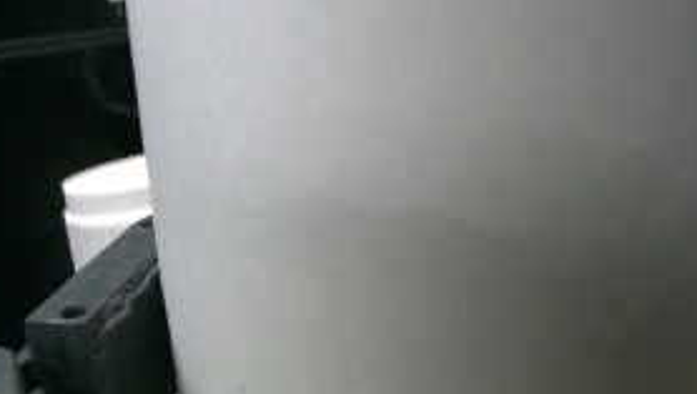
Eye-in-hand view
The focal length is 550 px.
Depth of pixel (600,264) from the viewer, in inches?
1.9 in
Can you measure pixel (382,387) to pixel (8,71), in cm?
154.0 cm
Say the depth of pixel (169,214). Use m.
0.062 m
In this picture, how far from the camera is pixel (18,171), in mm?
1394 mm
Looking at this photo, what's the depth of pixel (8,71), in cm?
132.5 cm
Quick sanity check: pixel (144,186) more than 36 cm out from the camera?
no
